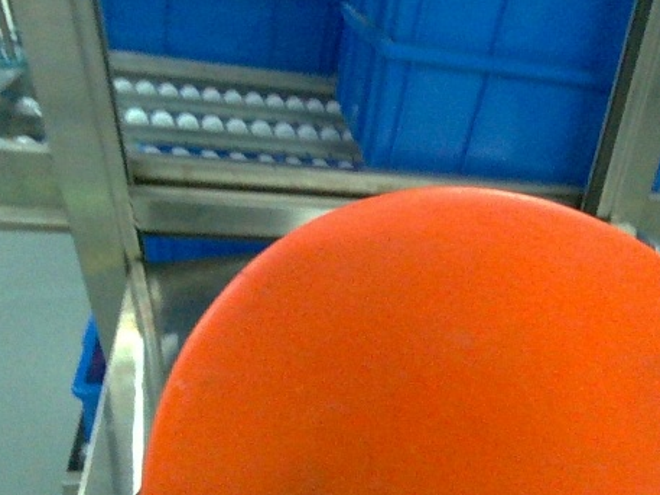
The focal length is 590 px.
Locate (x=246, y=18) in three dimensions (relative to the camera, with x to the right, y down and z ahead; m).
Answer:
(-0.156, -0.426, 1.081)

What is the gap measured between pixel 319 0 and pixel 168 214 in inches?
25.11

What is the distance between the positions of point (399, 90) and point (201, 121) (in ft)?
1.093

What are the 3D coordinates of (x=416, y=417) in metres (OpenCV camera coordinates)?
(0.010, 0.019, 0.065)

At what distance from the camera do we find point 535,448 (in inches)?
2.53

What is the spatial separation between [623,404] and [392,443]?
0.027 m

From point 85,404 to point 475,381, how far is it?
0.938 m

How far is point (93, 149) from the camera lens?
1.885 ft

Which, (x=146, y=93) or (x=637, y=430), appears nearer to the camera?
(x=637, y=430)

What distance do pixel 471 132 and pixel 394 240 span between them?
72.2cm

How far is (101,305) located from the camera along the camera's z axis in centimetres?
66.7

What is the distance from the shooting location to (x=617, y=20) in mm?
700

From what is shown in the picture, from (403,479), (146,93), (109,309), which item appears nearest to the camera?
(403,479)

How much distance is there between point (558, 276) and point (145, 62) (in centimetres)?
107.6

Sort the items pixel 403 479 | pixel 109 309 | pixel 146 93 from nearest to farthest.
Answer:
pixel 403 479 → pixel 109 309 → pixel 146 93

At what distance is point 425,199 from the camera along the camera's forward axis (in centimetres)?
7.8

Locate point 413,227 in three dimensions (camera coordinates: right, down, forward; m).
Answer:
(0.011, -0.003, 0.075)

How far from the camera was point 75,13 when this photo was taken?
51.0 cm

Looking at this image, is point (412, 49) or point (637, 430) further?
point (412, 49)

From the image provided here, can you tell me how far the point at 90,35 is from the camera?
20.62 inches

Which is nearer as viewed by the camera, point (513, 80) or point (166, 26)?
point (513, 80)

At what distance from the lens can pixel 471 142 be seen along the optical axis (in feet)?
2.509

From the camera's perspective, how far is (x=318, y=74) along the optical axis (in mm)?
1171
